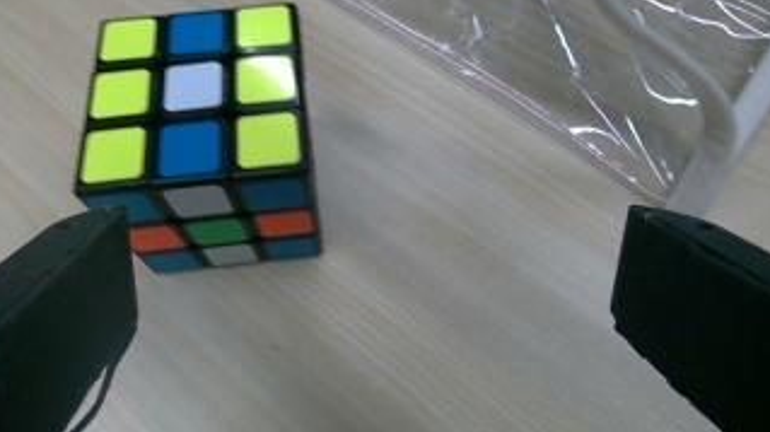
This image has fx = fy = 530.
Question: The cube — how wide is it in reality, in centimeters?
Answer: 5.5

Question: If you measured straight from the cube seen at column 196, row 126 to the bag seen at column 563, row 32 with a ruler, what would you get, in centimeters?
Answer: 15.9

